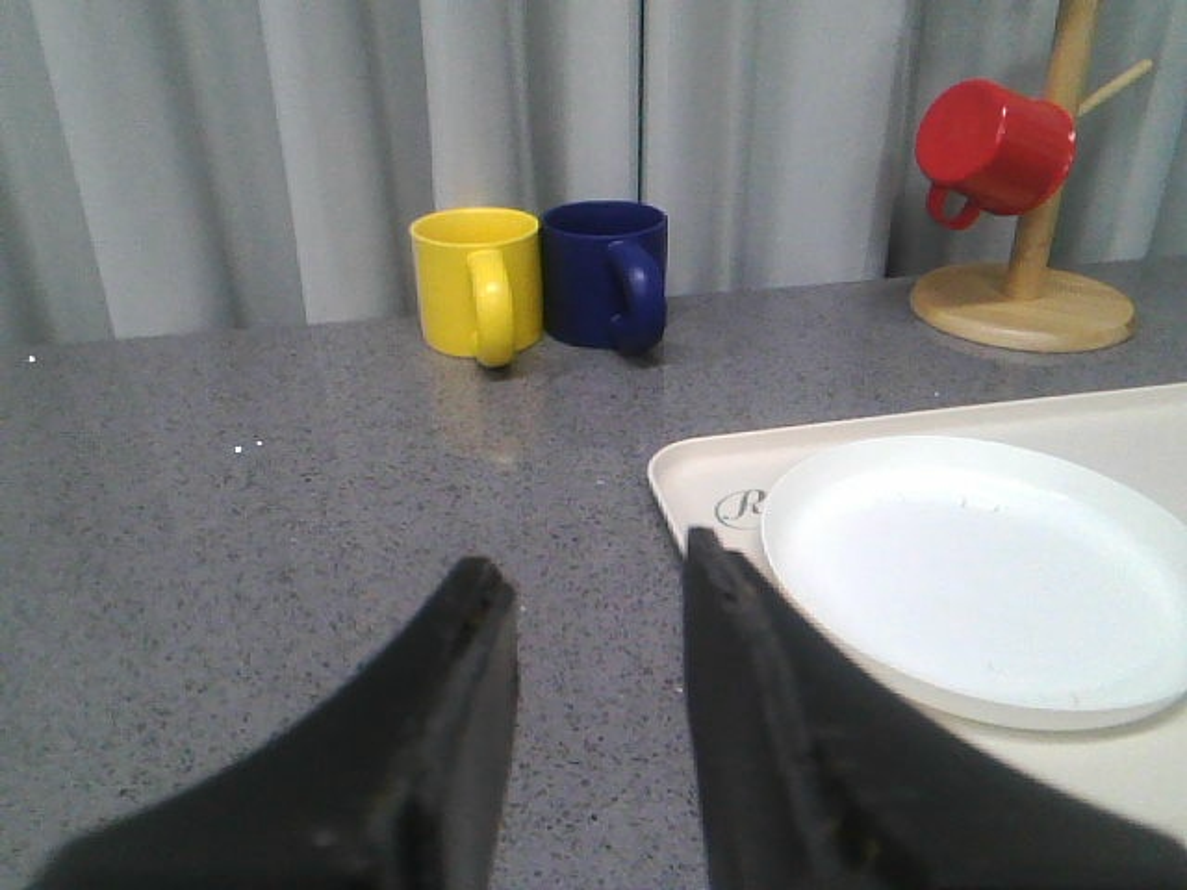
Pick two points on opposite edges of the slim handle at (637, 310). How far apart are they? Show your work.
True span ~ 7.3 cm
Endpoints: (634, 242), (639, 354)
Span in the image = sqrt((639 - 634)**2 + (354 - 242)**2) = 112 px
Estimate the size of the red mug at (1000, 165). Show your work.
True span ~ 8.7 cm
Endpoints: (981, 79), (1011, 213)
Span in the image = sqrt((1011 - 981)**2 + (213 - 79)**2) = 137 px
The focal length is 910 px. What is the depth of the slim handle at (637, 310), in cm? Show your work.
Depth = focal length * true span / span in the image = 910 * 7.3 / 112 = 59.3 cm
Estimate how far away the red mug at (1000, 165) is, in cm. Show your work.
Depth = focal length * true span / span in the image = 910 * 8.7 / 137 = 57.8 cm
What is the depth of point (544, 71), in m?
0.658
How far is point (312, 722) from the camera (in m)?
0.077
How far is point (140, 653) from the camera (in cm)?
37.5
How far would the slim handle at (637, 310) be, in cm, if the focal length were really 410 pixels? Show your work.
Depth = focal length * true span / span in the image = 410 * 7.3 / 112 = 26.7 cm
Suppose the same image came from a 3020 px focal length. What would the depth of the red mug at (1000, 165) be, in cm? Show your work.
Depth = focal length * true span / span in the image = 3020 * 8.7 / 137 = 191.8 cm
